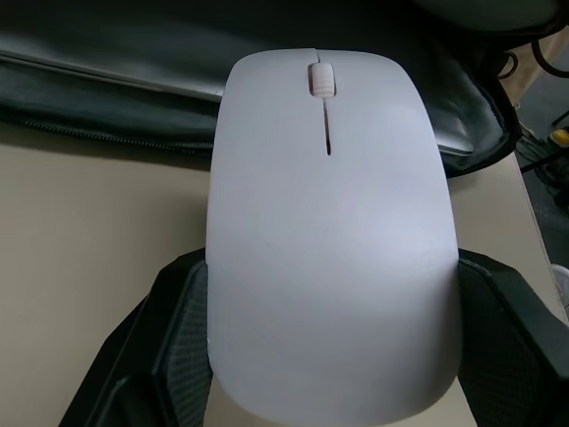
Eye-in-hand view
In camera coordinates, the spot at (366, 167) has a depth of 90 mm.
Relative to the camera, the spot at (509, 173) sits at a depth of 240 mm.
In terms of distance to the camera, between the spot at (302, 261) and the spot at (250, 59) the larger belongs to the spot at (250, 59).
The scene depth at the spot at (318, 425) is 77 mm.
From the lens, the spot at (454, 318) is about 80 mm away.
Seen from the camera, the spot at (199, 330) lies at a depth of 74 mm.
